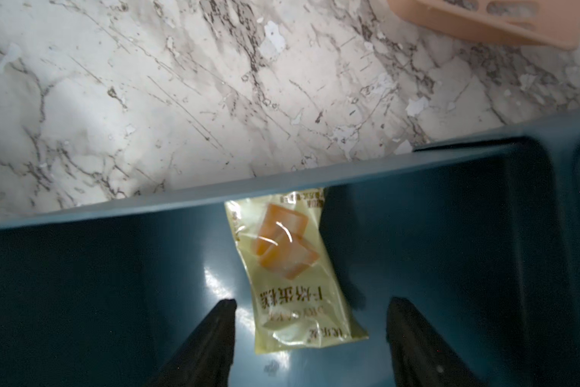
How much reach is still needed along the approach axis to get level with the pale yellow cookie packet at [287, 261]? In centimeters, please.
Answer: 1.6 centimeters.
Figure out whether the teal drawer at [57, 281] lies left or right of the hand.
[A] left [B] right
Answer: A
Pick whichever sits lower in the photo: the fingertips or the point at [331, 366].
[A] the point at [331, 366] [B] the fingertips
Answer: A
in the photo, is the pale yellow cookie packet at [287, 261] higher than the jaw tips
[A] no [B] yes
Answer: B
